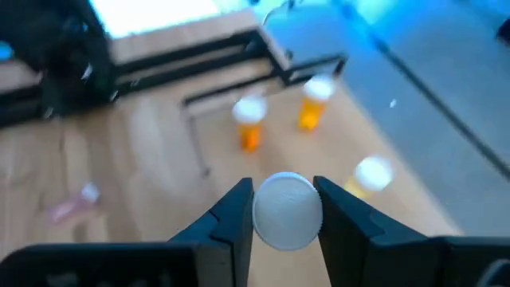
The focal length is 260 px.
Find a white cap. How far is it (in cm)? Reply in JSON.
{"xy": [288, 204], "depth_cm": 9.1}
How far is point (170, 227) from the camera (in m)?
0.374
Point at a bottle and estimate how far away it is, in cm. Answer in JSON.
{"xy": [319, 87], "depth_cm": 24.8}
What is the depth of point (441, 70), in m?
1.811
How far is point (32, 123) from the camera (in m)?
0.450
